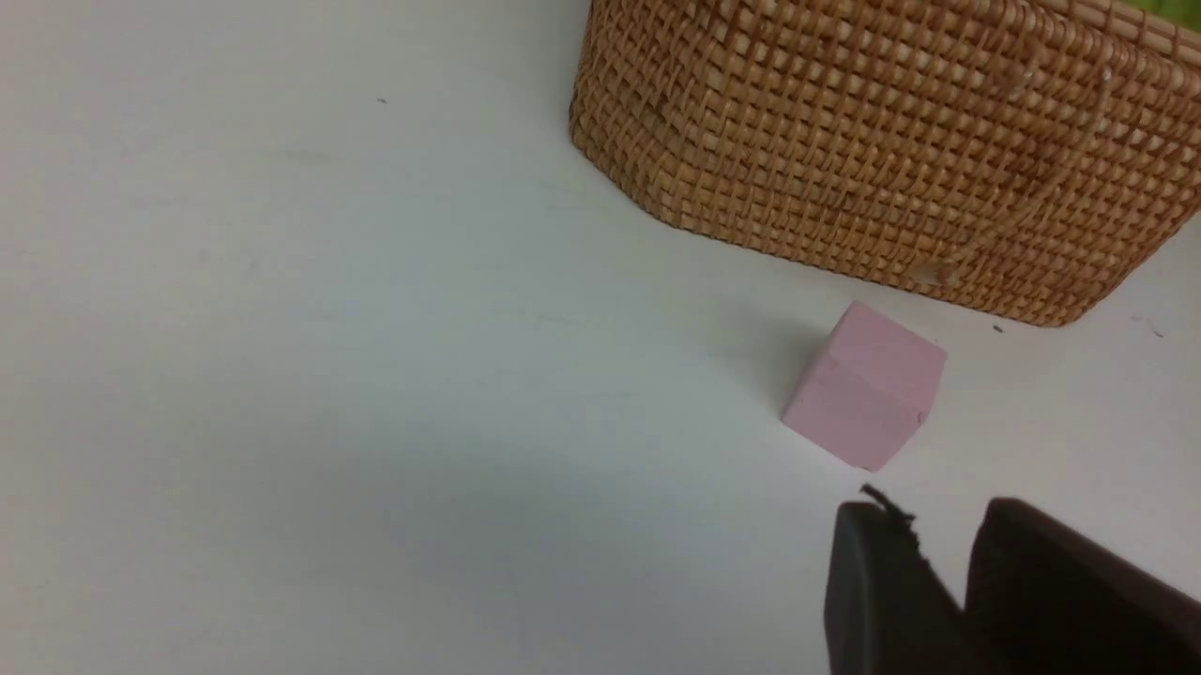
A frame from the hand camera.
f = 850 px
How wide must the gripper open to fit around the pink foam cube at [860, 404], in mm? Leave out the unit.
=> 36
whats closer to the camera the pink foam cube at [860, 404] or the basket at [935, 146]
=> pink foam cube
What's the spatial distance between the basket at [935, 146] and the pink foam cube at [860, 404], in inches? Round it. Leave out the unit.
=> 4
